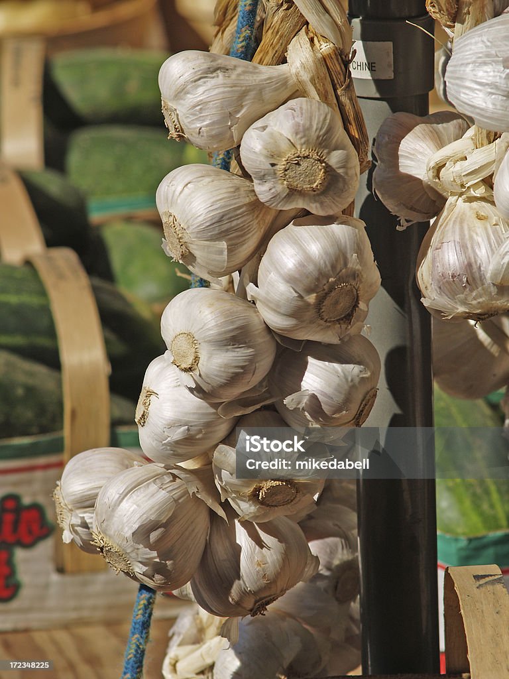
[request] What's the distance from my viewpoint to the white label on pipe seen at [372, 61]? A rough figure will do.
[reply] approx. 65 cm
